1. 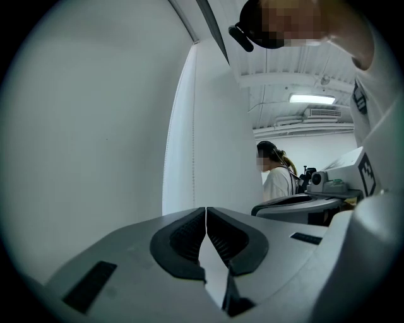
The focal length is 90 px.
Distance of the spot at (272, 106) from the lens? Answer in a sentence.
The picture puts the spot at (272, 106) at a depth of 1.57 meters.
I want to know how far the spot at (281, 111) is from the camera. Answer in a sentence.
From the viewpoint of this photo, the spot at (281, 111) is 1.64 meters away.
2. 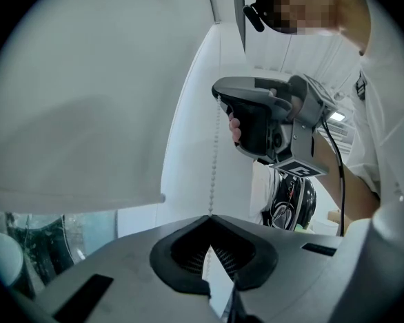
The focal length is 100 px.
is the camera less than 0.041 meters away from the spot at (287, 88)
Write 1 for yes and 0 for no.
0
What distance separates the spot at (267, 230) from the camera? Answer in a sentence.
Measured from the camera, the spot at (267, 230) is 0.06 meters away.
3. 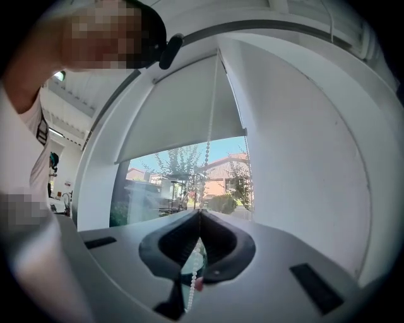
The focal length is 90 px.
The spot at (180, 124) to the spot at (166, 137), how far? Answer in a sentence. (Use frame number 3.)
Between the spot at (180, 124) and the spot at (166, 137), the distance is 0.07 meters.
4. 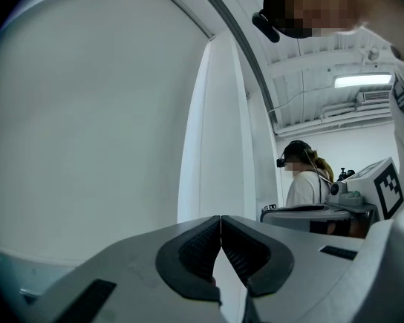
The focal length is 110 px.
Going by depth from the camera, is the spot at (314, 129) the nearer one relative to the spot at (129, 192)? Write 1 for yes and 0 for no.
0
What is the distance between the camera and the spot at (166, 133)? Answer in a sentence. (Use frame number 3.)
The spot at (166, 133) sits 0.37 meters from the camera.
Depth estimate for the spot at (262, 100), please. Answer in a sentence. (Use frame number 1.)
By my estimate, the spot at (262, 100) is 1.48 meters from the camera.
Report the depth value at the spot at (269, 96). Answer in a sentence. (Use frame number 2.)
The spot at (269, 96) is at a depth of 0.10 meters.
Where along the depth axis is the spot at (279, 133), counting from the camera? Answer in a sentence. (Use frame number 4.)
The spot at (279, 133) has a depth from the camera of 1.83 meters.
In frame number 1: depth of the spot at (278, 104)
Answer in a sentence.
Along the camera's viewing axis, the spot at (278, 104) is 1.50 meters out.
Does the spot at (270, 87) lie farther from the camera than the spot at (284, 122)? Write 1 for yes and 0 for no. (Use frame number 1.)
0
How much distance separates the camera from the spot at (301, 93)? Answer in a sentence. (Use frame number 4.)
From where the picture was taken, the spot at (301, 93) is about 1.17 meters away.
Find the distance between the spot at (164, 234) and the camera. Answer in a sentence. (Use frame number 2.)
The camera sees the spot at (164, 234) at a depth of 0.06 meters.
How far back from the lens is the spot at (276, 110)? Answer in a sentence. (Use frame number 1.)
Measured from the camera, the spot at (276, 110) is 1.65 meters away.
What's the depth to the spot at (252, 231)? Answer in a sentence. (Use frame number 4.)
The picture puts the spot at (252, 231) at a depth of 0.06 meters.
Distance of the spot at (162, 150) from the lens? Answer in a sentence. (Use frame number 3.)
The depth of the spot at (162, 150) is 0.35 meters.
